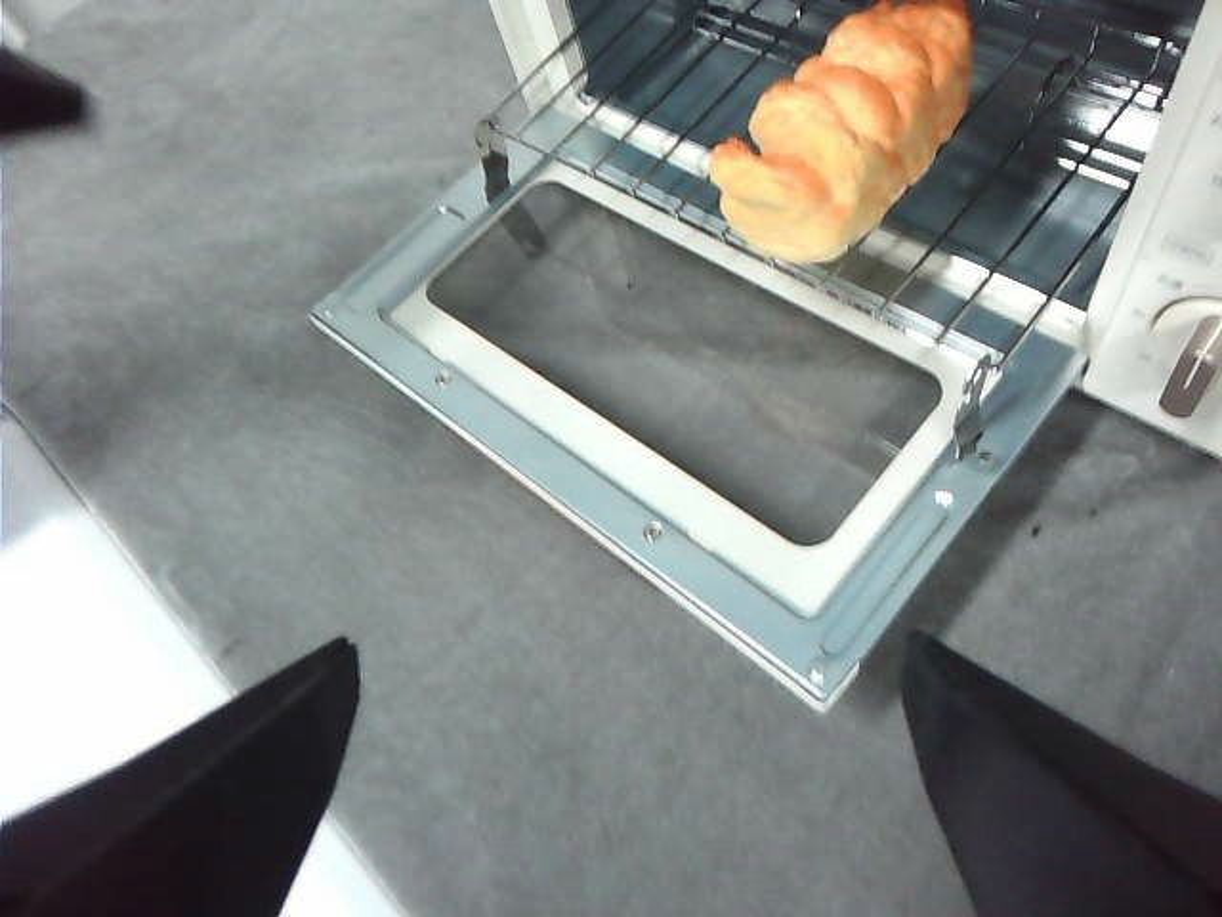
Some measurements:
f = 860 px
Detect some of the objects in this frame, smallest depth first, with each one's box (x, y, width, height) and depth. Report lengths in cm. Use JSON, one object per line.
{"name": "braided bread loaf", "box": [710, 0, 262, 262], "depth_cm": 29.0}
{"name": "white toaster oven", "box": [313, 0, 909, 709], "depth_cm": 37.2}

